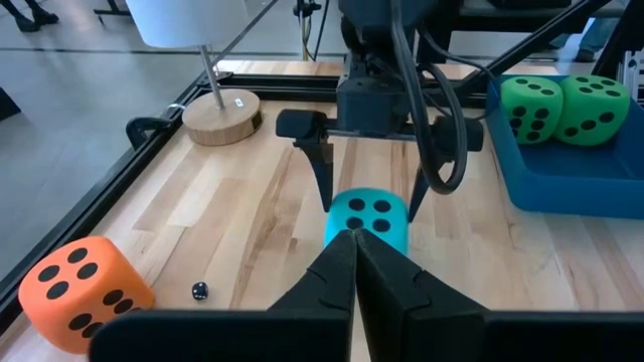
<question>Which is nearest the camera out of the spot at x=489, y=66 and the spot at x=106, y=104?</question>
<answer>The spot at x=489, y=66</answer>
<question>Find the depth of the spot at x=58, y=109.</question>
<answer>~2509 mm</answer>
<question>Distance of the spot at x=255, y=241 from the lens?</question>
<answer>~407 mm</answer>
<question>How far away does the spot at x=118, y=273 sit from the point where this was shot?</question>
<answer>~300 mm</answer>
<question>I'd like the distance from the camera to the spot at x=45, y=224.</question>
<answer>~1667 mm</answer>
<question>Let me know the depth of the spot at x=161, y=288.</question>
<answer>~368 mm</answer>
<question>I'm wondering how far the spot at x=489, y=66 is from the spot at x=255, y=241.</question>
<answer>~477 mm</answer>
